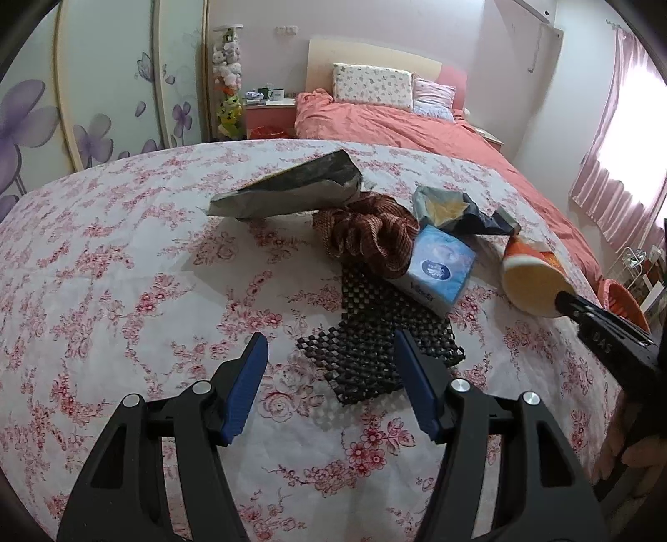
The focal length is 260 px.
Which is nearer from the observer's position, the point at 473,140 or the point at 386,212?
the point at 386,212

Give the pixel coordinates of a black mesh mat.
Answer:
(366, 337)

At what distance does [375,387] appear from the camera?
13.0 cm

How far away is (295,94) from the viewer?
1826mm

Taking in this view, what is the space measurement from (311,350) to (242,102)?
2178 mm

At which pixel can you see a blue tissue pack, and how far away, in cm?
[437,271], 17.1 cm

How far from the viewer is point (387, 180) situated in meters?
0.30

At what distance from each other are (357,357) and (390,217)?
3.61 inches

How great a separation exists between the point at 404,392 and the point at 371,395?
0.02 m

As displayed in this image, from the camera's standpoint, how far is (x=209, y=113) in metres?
1.78

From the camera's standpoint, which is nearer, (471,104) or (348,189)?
(348,189)

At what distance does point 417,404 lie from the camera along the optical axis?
3.13 inches

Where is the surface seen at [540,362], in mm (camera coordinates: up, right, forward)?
(-74, 171, 149)

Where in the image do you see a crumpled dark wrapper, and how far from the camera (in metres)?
[458, 208], 0.214 metres

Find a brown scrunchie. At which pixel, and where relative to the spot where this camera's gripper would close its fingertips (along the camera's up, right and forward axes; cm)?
(366, 238), offset (5.6, 2.1, 2.6)

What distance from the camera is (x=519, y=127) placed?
2081 mm

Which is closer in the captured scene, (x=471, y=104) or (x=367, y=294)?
(x=367, y=294)

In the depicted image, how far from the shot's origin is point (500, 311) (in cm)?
18.1

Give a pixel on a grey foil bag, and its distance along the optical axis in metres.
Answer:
(287, 187), 0.161 metres

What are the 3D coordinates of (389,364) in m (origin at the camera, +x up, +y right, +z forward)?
(-0.053, 0.033, 0.140)

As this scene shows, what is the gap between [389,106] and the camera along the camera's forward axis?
1714 millimetres
